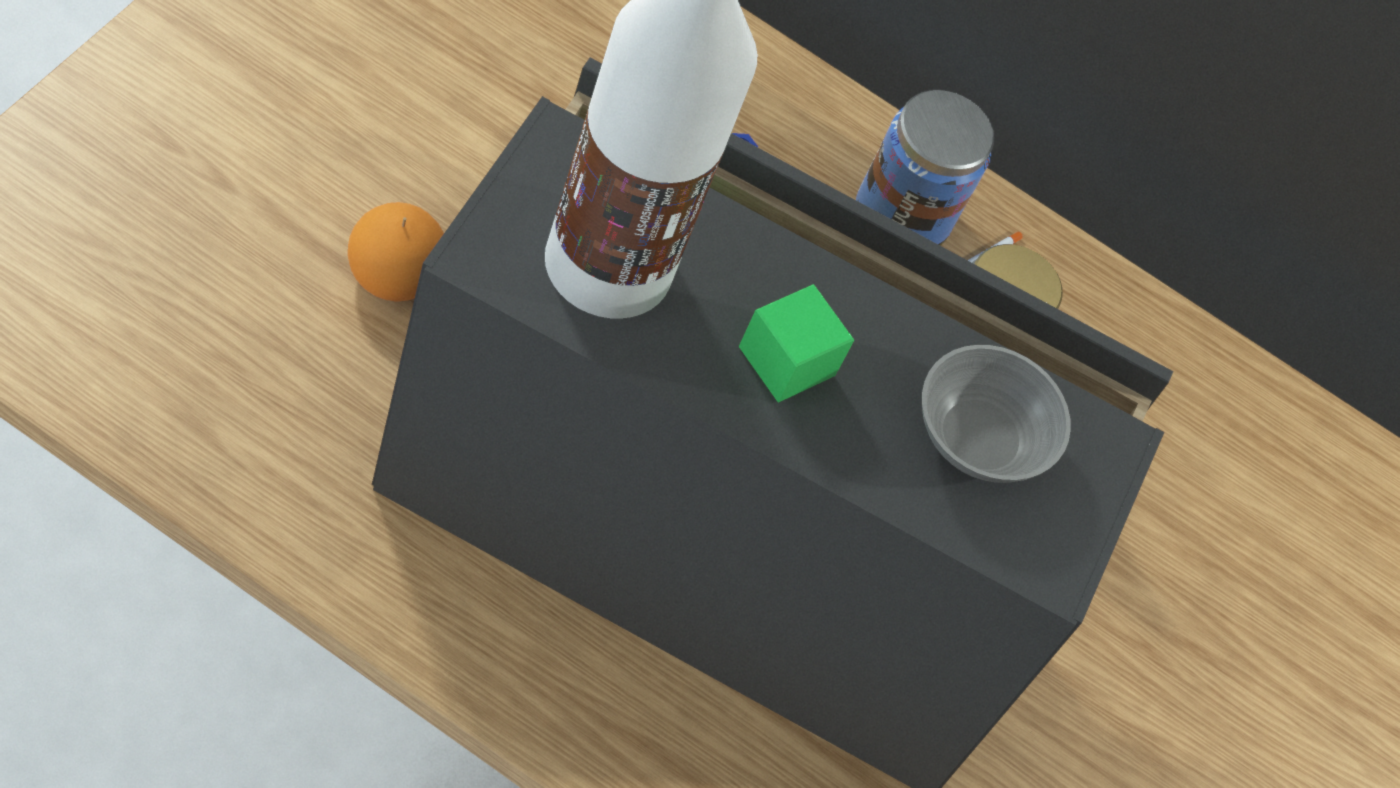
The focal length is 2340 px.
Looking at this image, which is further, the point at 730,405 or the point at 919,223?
the point at 919,223

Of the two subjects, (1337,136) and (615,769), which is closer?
(615,769)

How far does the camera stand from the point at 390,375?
6.084ft

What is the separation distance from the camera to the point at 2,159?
73.81 inches

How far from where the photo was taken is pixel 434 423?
1.68 metres

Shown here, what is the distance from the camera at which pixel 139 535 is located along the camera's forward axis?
271.7 cm

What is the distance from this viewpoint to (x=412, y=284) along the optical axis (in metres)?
1.85

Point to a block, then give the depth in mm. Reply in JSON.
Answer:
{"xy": [796, 343], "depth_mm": 1522}

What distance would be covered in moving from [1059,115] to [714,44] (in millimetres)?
893

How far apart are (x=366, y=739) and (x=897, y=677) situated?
113.2cm

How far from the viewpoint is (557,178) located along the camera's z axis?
1.61m

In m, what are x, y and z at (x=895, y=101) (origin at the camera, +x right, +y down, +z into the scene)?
(0.191, -0.286, 2.284)

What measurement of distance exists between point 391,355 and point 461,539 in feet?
0.56

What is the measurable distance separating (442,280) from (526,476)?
0.651ft

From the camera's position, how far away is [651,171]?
142.0 centimetres

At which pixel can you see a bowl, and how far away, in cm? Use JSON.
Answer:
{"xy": [995, 414], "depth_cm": 158.4}

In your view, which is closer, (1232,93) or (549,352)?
(549,352)

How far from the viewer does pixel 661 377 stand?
60.73 inches

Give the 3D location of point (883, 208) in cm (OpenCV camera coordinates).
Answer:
(15.7, -15.8, 199.6)
